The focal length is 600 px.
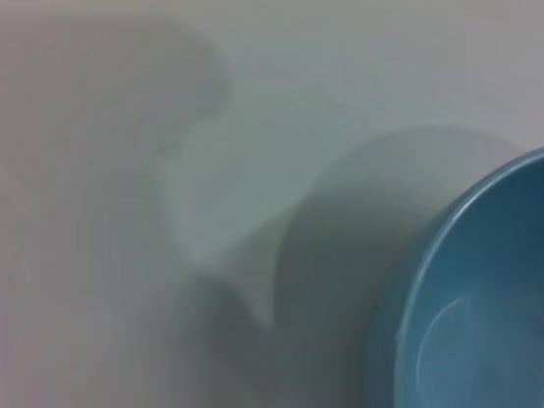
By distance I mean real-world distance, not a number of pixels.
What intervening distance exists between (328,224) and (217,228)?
0.041 meters

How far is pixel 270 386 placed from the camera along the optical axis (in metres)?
0.202

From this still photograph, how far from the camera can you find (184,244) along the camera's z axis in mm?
203

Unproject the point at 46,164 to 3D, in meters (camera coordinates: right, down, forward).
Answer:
(-0.074, -0.013, 0.196)

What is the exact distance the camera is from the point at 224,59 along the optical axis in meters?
0.218

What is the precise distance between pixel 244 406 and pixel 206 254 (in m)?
0.052

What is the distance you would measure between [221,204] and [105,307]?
0.052 m

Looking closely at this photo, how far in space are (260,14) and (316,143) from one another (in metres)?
0.053

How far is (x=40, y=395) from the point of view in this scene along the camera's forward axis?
0.602 feet

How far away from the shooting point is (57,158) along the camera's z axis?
7.75 inches

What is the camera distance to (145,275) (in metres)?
0.198

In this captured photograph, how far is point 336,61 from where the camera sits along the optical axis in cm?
22.9

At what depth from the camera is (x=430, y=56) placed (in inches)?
9.46

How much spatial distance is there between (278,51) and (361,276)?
0.089 meters

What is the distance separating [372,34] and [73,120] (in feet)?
0.386

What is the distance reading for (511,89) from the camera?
24.7 centimetres

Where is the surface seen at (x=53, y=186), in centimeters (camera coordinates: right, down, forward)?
(-7.2, -0.6, 19.5)

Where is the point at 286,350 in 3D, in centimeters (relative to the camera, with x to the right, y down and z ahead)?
(0.5, 5.0, 20.5)
